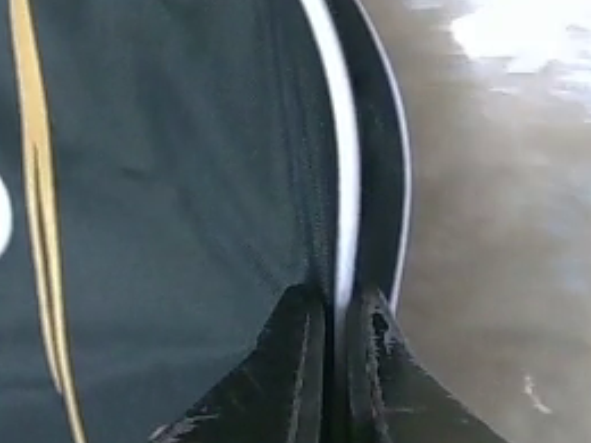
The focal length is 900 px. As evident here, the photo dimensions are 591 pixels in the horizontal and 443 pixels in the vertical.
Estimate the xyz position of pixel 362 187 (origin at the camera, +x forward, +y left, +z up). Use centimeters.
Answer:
(15.2, -1.2, 0.6)

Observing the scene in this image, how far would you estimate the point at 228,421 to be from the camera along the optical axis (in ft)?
0.293

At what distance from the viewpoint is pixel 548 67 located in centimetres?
19.8

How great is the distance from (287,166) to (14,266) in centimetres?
7.6

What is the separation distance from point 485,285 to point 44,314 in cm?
10.1

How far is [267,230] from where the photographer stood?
0.166 meters

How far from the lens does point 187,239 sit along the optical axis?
178 mm

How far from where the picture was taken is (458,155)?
20.7 centimetres

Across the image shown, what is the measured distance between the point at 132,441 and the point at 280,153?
75mm

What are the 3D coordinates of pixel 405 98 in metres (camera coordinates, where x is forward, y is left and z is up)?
(0.209, -0.026, 0.029)

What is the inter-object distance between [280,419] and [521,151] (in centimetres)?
13.0

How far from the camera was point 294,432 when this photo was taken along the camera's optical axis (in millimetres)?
86

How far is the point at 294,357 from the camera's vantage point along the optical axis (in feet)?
0.357

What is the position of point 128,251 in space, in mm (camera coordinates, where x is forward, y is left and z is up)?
(187, 34, -6)

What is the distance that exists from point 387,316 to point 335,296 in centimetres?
1.6

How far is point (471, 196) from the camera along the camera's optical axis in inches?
8.18

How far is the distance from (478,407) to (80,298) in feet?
0.317

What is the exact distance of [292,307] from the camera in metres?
0.132
